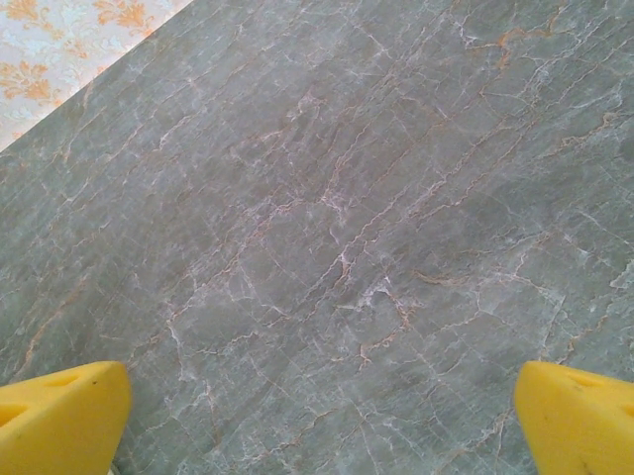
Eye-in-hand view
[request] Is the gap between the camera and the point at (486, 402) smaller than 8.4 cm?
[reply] No.
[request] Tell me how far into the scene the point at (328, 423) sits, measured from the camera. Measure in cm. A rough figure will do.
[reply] 22 cm.
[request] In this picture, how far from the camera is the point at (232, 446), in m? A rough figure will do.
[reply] 0.23 m.
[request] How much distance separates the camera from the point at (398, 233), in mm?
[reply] 234 mm.
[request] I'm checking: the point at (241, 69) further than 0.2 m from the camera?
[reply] Yes.
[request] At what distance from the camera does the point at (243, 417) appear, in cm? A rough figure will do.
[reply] 24 cm.
